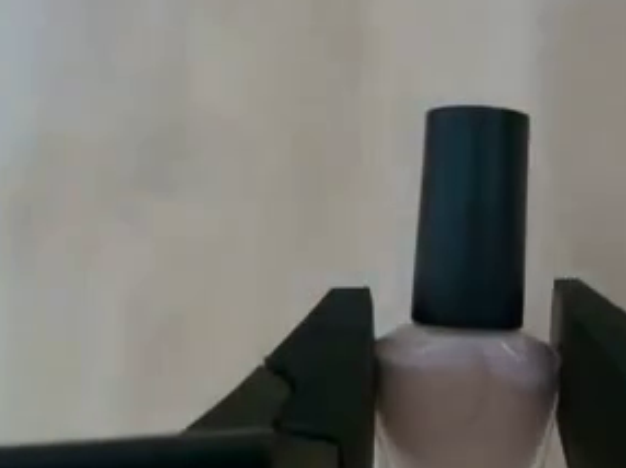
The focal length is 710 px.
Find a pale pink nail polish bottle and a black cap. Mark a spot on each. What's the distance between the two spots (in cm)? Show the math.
Pale pink nail polish bottle: at (467, 372), depth ≈ 9.0 cm
Black cap: at (471, 237), depth ≈ 9.4 cm
Difference across the image ≈ 1.7 cm
Depth difference = 9.4 − 9.0 = 0.4 cm
Straight-line distance = √(difference across the image² + depth difference²) = √(1.7² + 0.4²) = 1.7 cm
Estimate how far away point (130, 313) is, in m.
0.205
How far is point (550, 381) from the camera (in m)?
0.094
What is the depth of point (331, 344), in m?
0.081
